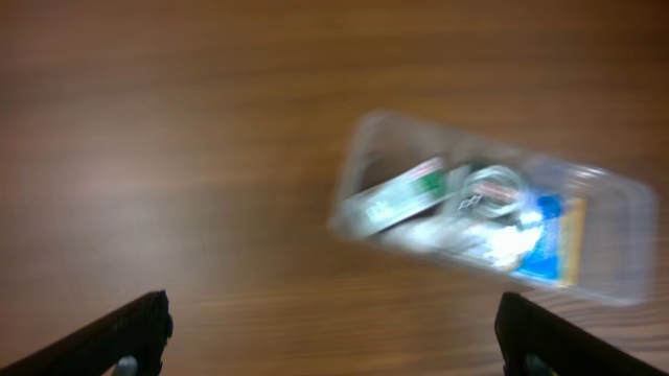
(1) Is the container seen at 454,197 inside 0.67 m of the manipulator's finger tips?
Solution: Yes
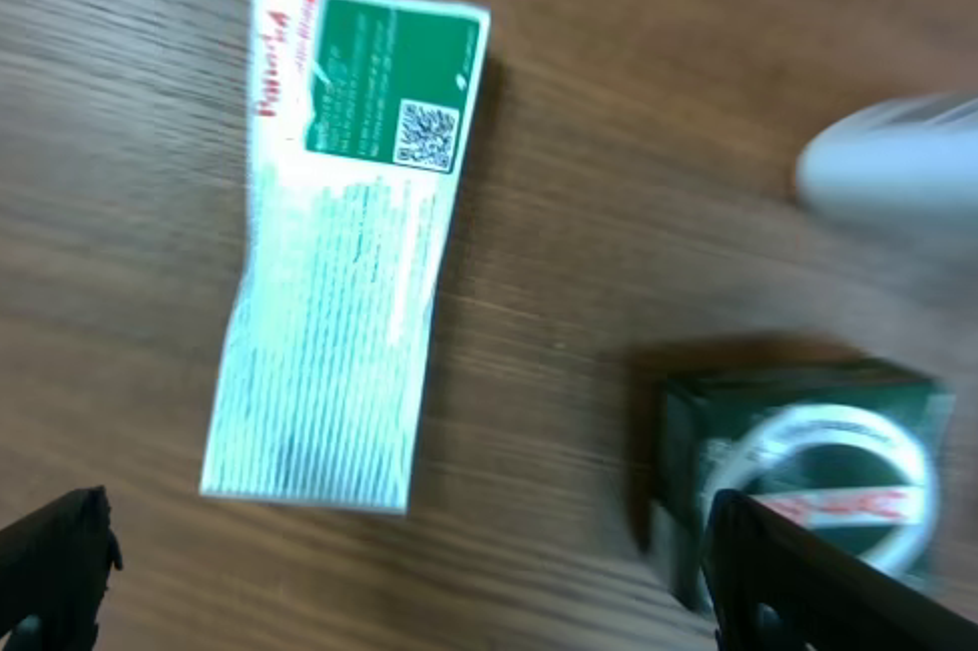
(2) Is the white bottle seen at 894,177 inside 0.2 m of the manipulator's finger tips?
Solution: Yes
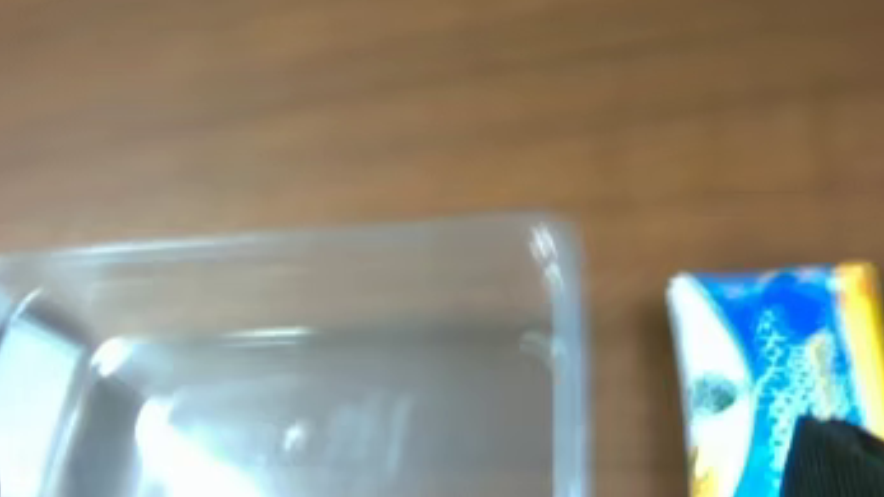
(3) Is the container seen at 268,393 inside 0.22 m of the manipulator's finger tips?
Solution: No
